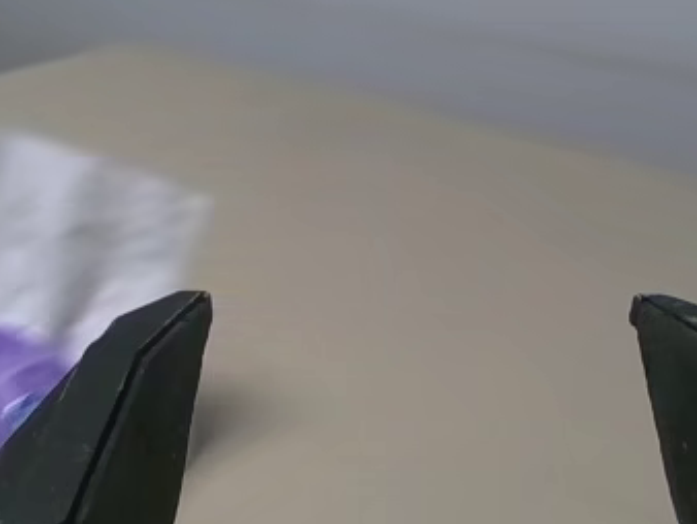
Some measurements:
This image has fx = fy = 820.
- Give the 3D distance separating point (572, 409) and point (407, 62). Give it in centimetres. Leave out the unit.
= 103.5
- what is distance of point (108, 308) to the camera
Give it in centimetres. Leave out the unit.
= 37.9
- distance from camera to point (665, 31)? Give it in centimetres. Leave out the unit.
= 125.1
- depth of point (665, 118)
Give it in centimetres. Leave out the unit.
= 130.2
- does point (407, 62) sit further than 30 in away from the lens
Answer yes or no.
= yes
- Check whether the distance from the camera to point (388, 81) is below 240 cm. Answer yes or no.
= yes
